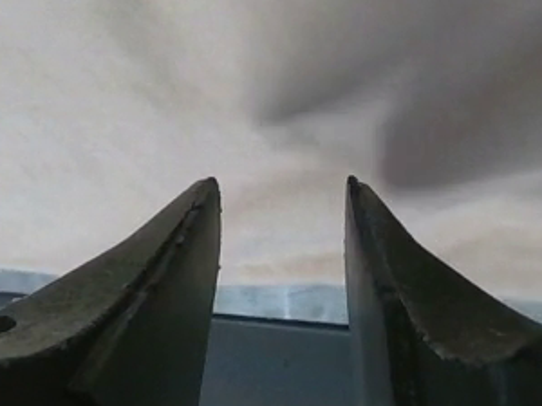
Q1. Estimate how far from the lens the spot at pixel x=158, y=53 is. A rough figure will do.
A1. Around 15 centimetres.

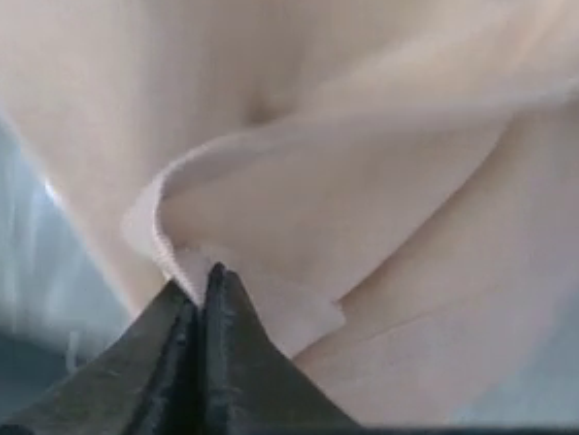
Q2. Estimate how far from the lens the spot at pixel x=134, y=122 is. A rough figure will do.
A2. Around 33 centimetres.

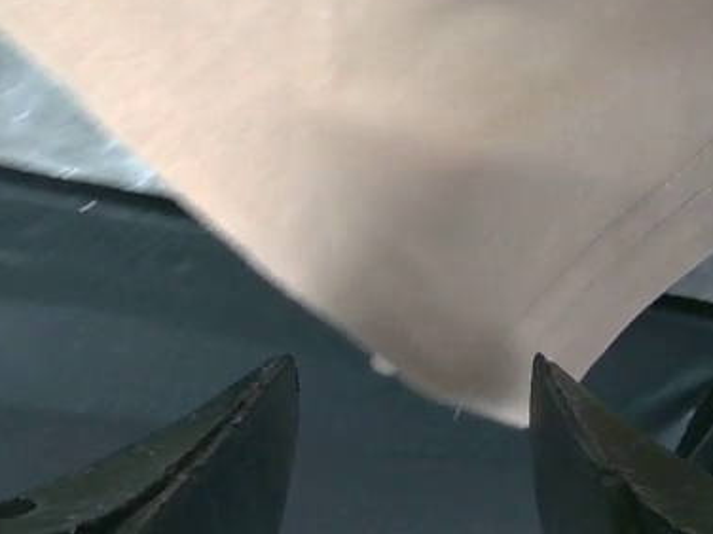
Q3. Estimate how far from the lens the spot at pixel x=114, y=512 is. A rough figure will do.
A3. Around 8 centimetres.

